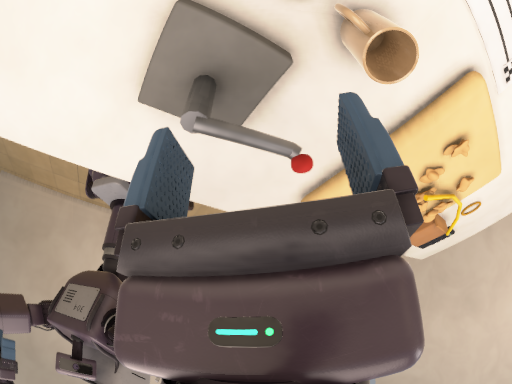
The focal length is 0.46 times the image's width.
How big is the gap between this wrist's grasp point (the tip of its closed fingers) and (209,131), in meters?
0.150

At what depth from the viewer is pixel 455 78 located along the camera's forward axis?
30.0 cm

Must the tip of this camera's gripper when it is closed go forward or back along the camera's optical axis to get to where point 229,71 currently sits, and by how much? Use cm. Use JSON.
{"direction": "forward", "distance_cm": 16.9}

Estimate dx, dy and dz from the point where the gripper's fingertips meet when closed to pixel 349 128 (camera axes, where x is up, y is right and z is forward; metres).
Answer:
(-0.004, 0.042, -0.029)

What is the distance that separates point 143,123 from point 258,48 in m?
0.266

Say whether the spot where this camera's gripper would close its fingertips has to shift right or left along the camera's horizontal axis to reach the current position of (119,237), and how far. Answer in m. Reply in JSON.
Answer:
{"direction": "left", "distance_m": 0.058}

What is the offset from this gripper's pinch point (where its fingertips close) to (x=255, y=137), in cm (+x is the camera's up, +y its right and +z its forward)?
(3.3, -0.1, 15.0)

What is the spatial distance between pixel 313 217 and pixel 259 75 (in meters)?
0.295

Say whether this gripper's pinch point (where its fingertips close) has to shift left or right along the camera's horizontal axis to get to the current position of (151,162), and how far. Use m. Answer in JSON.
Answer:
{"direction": "left", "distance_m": 0.051}

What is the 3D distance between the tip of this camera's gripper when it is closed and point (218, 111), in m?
0.254

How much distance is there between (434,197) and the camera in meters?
0.502

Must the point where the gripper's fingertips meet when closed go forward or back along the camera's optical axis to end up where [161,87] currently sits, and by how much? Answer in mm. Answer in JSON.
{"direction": "forward", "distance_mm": 181}

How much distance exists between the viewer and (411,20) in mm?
232

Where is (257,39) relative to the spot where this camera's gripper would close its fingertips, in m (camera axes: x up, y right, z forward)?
(0.165, 0.002, 0.132)

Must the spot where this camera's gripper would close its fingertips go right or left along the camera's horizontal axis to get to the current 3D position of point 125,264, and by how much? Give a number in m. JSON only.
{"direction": "left", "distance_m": 0.045}

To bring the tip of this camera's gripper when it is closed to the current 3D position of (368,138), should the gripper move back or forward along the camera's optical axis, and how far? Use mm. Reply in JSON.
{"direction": "back", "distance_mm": 43}

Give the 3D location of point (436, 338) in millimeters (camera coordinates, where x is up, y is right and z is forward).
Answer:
(-1673, 2062, 1723)

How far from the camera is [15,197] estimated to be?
1.505 meters

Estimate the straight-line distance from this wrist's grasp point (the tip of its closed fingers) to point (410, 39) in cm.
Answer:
24.5

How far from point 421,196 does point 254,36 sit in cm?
56.9
